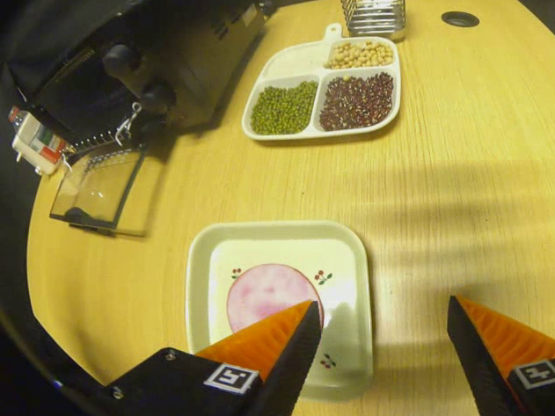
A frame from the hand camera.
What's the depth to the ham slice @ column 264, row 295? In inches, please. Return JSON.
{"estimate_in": 8.3}
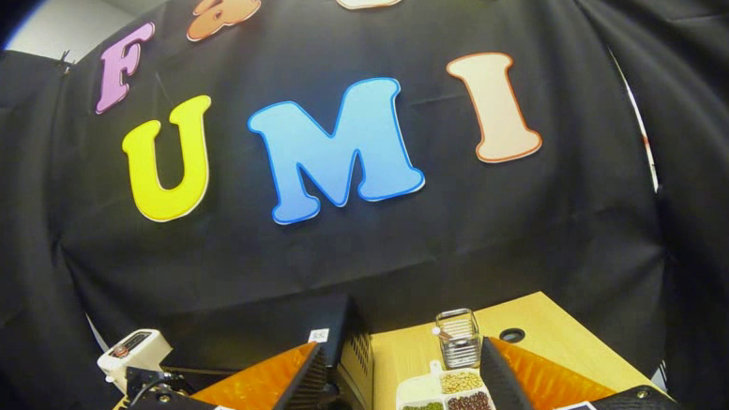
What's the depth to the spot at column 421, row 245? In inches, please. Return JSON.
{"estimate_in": 25.7}
